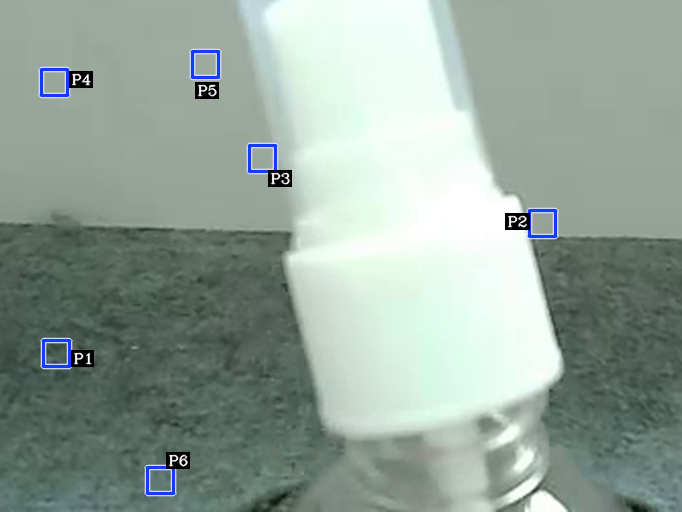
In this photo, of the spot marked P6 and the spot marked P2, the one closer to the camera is the spot marked P6.
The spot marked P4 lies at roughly 0.295 m from the camera.
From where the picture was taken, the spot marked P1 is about 0.262 m away.
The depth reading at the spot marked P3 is 0.309 m.
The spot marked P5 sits 0.292 m from the camera.
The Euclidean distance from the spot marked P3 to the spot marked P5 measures 0.035 m.
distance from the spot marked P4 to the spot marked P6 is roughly 0.134 m
